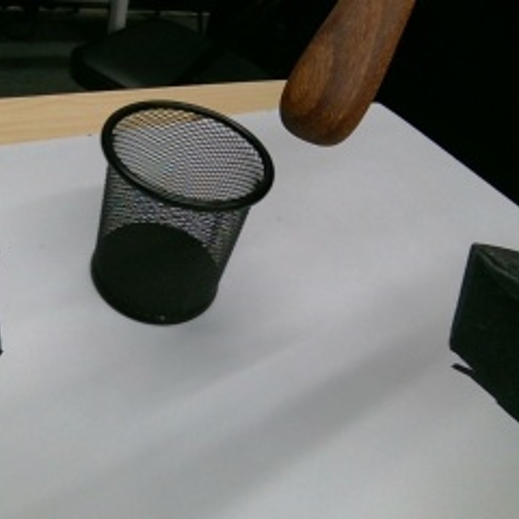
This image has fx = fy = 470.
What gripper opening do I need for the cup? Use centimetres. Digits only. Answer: 7.5
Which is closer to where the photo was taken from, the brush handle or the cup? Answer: brush handle
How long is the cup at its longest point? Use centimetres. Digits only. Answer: 12.7
